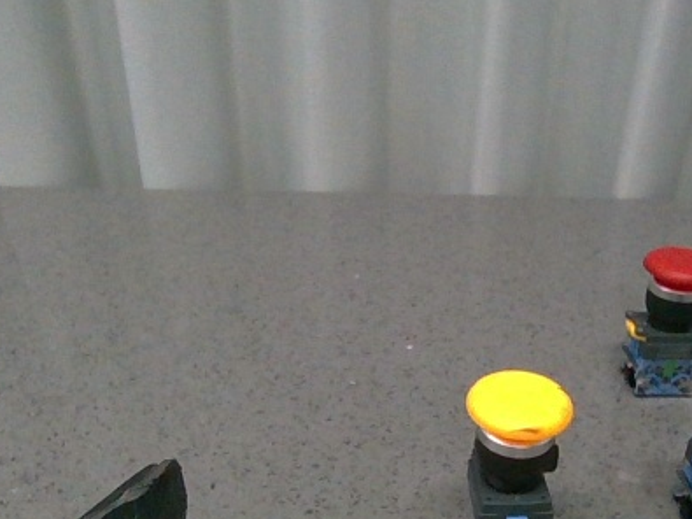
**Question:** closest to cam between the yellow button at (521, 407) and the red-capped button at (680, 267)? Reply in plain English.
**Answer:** The yellow button is the nearer one.

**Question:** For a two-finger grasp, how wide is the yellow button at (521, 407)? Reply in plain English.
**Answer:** Maybe 1.5 inches.

